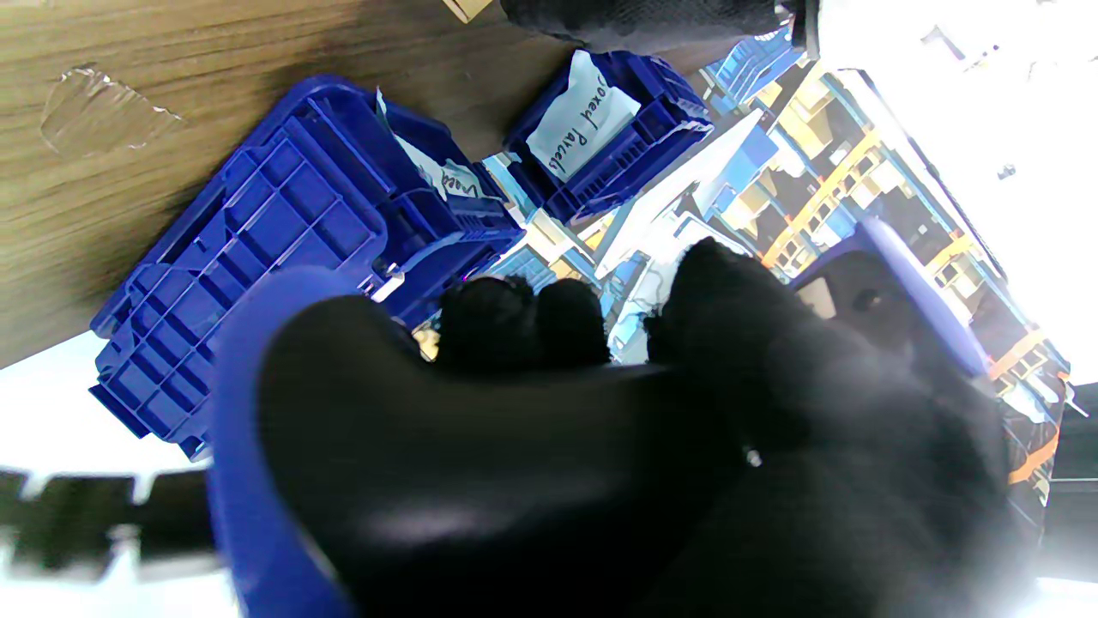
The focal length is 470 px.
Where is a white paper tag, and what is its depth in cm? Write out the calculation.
Pixel: (593, 110)
Opposite edges: (534, 155), (607, 82)
Apparent size = sqrt((607 - 534)^2 + (155 - 82)^2) = 103 px
True size: about 12.3 cm
Distance from the camera = focal length * true size / apparent size = 470 * 12.3 / 103 = 56.1 cm
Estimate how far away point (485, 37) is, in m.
0.411
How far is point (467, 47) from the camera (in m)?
0.405
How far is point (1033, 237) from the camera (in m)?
1.341
